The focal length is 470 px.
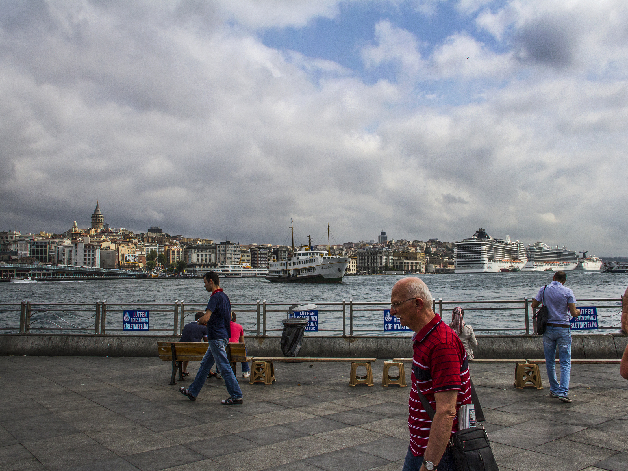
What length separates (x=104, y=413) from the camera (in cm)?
605

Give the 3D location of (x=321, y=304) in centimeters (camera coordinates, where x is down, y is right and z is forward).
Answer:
(153, 18, 1032)

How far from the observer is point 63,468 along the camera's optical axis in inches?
167

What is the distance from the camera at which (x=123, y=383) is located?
7907 millimetres

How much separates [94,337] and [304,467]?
8646 millimetres

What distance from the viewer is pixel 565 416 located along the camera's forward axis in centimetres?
569

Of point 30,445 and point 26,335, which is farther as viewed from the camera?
point 26,335

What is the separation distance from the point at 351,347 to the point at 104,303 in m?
6.26

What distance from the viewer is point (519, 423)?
17.8 feet

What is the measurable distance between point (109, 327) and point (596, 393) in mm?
25266

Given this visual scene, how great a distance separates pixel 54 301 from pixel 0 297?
50.0 feet

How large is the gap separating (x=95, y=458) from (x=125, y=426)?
1.03 m

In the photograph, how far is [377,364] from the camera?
9640mm

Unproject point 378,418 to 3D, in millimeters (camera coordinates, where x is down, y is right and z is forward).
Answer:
(2265, 803, 5750)

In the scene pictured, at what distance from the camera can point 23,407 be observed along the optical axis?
6334 millimetres

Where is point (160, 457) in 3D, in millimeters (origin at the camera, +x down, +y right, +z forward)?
(2109, -1453, 4460)

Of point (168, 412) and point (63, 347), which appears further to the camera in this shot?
point (63, 347)

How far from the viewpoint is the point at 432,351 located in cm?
255

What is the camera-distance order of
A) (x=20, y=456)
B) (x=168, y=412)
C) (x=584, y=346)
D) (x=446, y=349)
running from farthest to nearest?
(x=584, y=346) > (x=168, y=412) > (x=20, y=456) > (x=446, y=349)

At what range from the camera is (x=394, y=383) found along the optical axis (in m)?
7.69

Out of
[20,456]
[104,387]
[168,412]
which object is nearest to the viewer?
[20,456]

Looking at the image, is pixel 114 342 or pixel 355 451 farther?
pixel 114 342

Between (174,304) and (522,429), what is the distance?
327 inches
